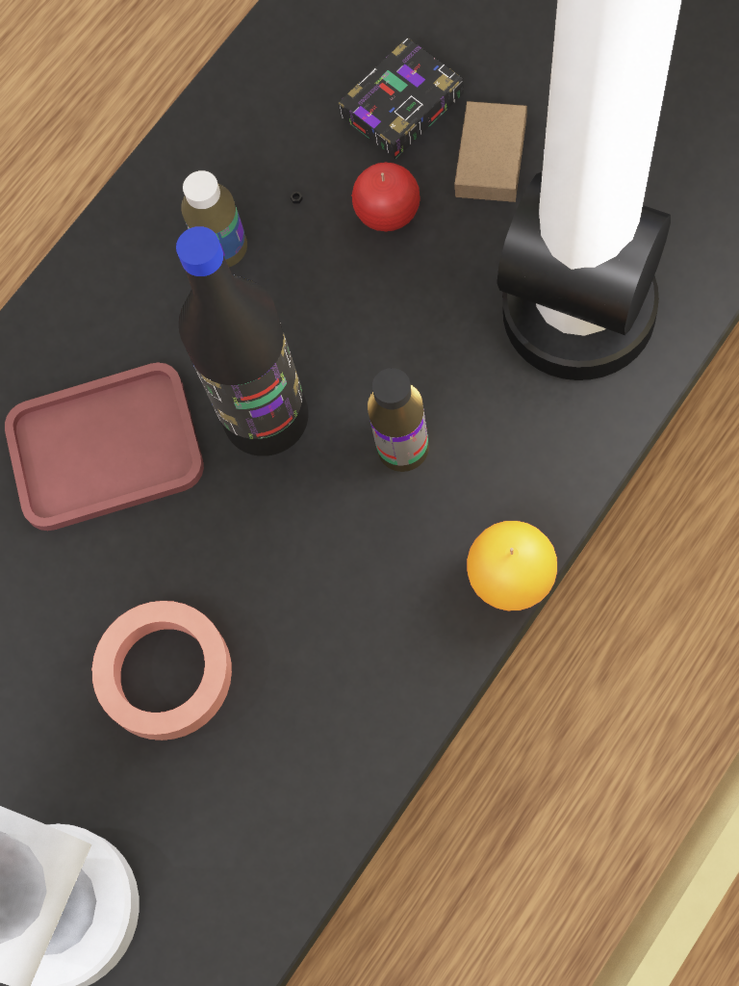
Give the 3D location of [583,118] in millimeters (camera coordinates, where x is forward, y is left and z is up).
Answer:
(1033, -146, 255)

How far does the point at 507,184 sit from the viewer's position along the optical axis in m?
1.358

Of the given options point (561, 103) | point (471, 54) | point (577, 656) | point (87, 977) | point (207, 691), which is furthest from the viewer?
point (577, 656)

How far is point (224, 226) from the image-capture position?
1322 mm

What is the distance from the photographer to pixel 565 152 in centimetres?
107.5

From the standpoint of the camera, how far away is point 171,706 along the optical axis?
4.084 feet

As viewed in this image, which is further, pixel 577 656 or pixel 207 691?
pixel 577 656

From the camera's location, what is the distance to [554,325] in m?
1.289

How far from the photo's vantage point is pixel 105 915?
3.795 ft

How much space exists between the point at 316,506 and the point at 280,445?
6.2 cm

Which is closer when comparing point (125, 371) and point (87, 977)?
point (87, 977)

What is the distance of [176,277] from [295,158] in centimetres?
16.2

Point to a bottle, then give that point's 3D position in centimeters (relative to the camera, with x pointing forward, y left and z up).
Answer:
(214, 214), at (130.6, 13.4, 24.1)

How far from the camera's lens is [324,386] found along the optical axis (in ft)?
4.369

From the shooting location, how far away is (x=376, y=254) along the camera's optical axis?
1.372m

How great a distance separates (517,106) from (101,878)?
0.768 meters

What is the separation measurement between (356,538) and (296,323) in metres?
0.213

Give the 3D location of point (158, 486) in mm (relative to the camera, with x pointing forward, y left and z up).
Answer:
(1301, 182, 5)
